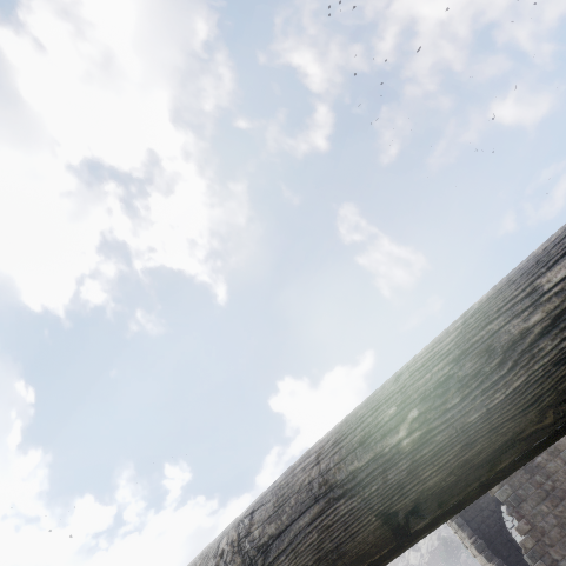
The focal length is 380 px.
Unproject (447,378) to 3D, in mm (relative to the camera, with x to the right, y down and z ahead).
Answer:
(521, 303, 1201)

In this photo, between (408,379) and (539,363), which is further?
(408,379)

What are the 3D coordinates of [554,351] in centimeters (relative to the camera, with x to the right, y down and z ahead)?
(75, 19, 105)

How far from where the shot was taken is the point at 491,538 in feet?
67.5

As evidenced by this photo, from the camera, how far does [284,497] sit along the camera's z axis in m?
1.46

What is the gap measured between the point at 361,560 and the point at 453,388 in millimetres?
669

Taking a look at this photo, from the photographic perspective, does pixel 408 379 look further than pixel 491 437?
Yes

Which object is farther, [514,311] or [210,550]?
[210,550]

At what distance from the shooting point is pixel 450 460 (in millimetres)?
1160

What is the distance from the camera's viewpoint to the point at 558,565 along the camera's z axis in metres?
15.3

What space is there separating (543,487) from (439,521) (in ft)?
68.4

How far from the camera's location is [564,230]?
46.4 inches

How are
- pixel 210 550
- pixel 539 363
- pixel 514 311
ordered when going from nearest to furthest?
1. pixel 539 363
2. pixel 514 311
3. pixel 210 550

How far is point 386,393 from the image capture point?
1349 millimetres

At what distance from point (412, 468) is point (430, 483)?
0.22 ft

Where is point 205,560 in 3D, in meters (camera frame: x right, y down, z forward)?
(-0.34, 1.20, 1.64)

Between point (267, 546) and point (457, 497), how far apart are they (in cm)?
73

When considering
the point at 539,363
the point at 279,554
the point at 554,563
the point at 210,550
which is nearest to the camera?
the point at 539,363

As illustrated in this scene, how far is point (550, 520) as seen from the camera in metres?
16.2

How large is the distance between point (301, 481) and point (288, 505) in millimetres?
97

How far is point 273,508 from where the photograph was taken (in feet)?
4.84

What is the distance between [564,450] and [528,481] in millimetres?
2292

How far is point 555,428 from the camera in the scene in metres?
1.08
